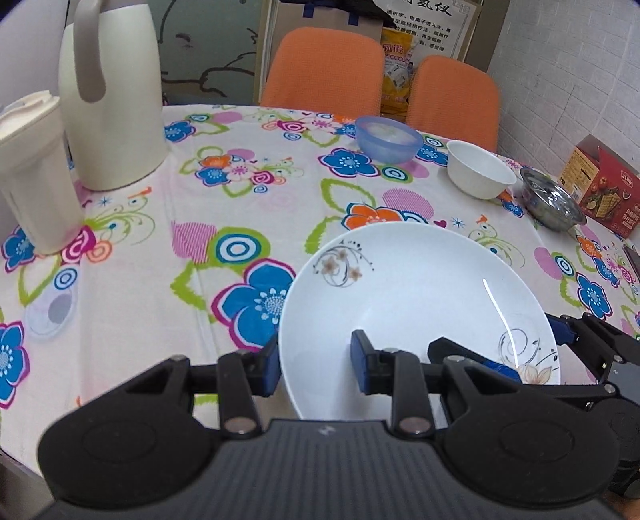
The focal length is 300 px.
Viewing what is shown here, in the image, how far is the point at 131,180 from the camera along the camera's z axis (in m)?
0.271

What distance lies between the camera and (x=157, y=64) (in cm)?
23.3

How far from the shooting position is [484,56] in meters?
1.013

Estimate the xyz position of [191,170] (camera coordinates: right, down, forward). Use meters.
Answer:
(-0.160, -0.110, 0.303)

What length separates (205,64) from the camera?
1.092 meters

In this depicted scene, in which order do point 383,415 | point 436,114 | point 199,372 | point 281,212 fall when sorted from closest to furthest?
point 199,372
point 383,415
point 281,212
point 436,114

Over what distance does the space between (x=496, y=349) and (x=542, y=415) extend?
12.6cm

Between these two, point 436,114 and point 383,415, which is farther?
point 436,114

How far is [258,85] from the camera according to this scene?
1.162 metres

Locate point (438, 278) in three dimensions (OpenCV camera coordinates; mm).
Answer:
(72, 8, 191)

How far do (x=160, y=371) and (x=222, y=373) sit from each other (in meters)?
0.023

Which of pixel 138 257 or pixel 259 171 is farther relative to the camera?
pixel 259 171

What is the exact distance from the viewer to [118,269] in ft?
0.656

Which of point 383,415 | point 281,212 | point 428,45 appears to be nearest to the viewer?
point 383,415

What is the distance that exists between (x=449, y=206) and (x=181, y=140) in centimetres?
36.6

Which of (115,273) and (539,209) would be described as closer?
(115,273)

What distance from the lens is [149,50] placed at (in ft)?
0.661

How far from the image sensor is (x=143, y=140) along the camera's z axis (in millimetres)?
259

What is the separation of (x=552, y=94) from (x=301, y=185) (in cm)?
102.8

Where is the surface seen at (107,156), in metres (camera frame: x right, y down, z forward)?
(-0.236, -0.116, 0.234)

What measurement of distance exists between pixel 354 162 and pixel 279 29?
91.9cm

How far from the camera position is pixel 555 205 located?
39.0cm

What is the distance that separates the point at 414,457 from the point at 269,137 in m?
0.413
